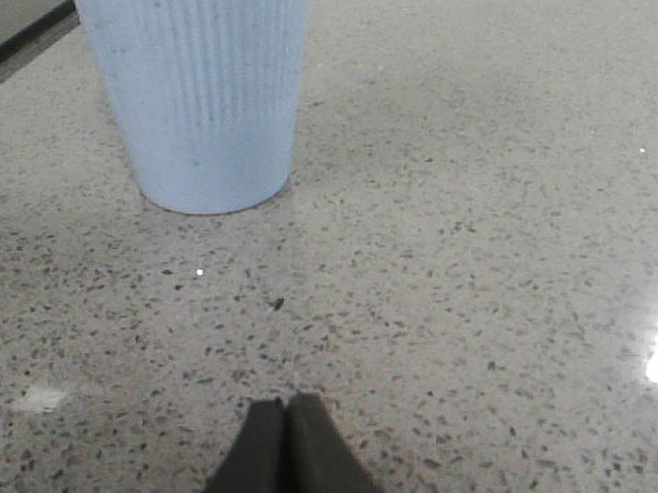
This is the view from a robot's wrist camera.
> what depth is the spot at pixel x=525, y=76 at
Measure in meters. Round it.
0.34
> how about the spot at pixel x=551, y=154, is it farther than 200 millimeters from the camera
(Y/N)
Y.
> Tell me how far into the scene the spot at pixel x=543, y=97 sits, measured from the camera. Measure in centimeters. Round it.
31
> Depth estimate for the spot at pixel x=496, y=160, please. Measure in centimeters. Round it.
27
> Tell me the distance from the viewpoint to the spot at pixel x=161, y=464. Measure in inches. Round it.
6
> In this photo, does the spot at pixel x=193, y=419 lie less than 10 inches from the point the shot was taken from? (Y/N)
Y.
